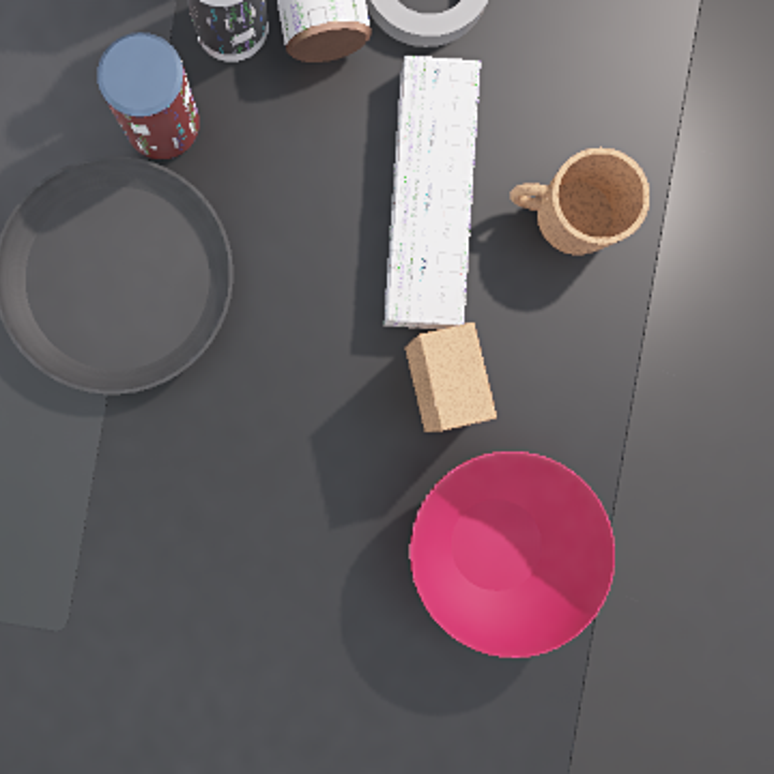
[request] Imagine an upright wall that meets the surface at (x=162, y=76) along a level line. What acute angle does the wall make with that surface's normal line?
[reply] Around 0°.
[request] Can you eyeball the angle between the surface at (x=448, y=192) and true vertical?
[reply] Around 90°.
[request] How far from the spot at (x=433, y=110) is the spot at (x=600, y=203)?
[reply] Around 17.3 cm.
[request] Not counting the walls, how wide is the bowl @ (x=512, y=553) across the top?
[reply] Around 16.2 cm.
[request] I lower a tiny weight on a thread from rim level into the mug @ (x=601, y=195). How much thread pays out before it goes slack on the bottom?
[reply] Around 6.9 cm.
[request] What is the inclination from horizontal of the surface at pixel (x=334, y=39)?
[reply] Around 89°.
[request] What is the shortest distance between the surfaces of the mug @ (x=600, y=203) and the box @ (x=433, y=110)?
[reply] Around 3.3 cm.
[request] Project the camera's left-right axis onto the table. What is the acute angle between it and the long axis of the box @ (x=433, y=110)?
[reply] Around 86°.
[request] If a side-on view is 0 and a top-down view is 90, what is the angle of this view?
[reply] Around 84°.
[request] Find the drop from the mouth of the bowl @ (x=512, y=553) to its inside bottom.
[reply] Around 6.7 cm.
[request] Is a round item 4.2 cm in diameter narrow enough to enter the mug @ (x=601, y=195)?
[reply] Yes.
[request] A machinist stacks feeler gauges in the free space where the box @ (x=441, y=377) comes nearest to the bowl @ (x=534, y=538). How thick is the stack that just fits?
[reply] Around 2.8 cm.
